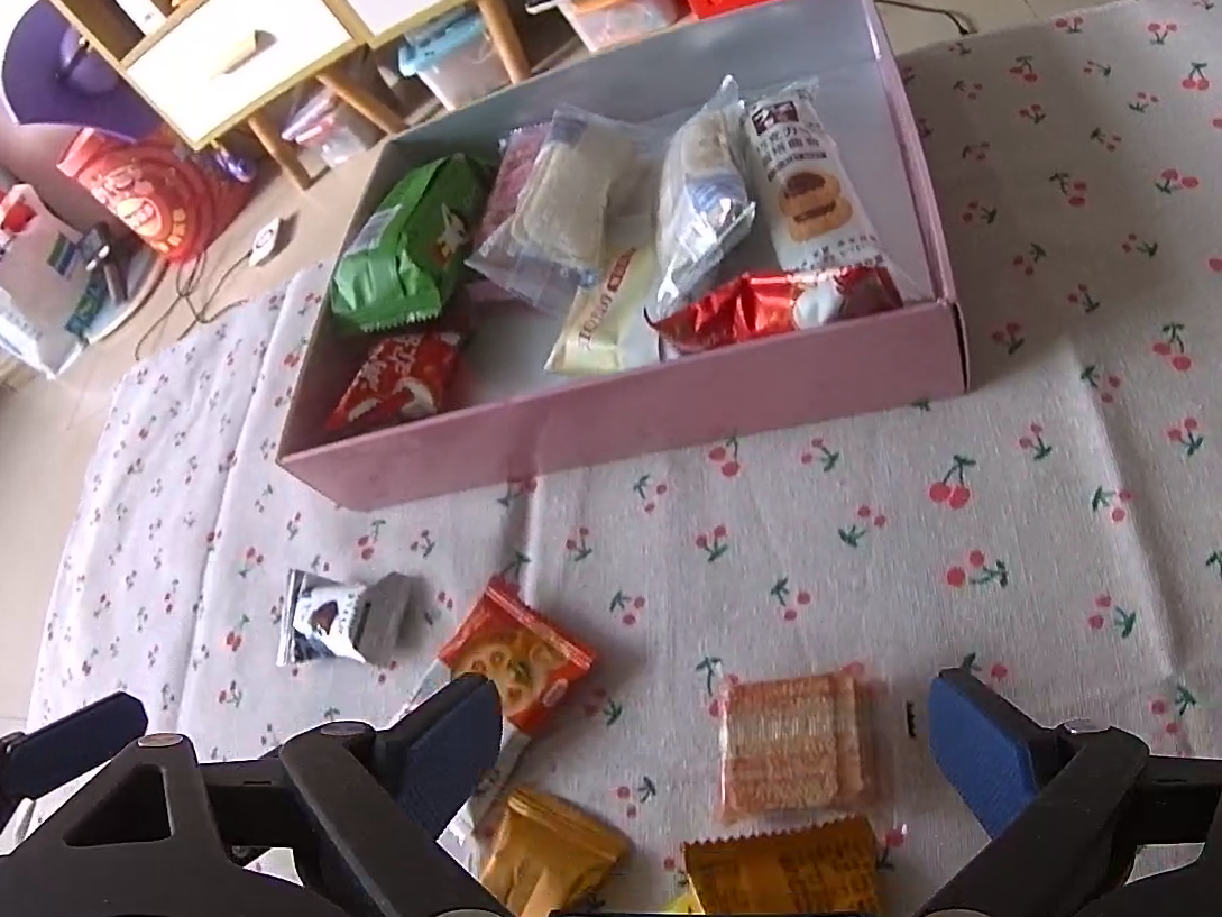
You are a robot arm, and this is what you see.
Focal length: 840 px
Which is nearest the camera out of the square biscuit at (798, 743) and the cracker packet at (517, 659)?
the square biscuit
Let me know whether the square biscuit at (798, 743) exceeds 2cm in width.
yes
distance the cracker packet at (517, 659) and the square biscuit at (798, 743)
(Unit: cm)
9.7cm
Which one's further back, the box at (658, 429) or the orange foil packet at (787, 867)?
the box
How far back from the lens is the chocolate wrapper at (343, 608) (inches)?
11.1in
